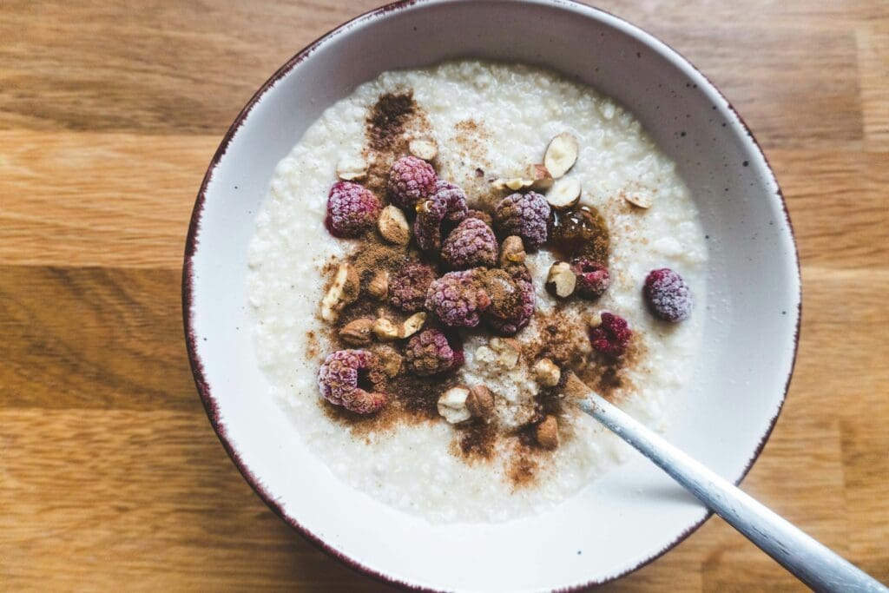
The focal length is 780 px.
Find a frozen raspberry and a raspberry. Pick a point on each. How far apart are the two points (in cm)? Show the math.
Frozen raspberry: pixel (349, 381), depth ≈ 22.7 cm
Raspberry: pixel (437, 214), depth ≈ 23.0 cm
Difference in the image plane ≈ 5.5 cm
Depth difference = 23.0 − 22.7 = 0.3 cm
Total distance = √(difference in the image plane² + depth difference²) = √(5.5² + 0.3²) = 5.5 cm
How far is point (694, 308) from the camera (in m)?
0.246
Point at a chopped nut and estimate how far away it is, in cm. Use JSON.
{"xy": [339, 293], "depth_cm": 23.1}
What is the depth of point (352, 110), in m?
0.244
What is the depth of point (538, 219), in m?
0.233
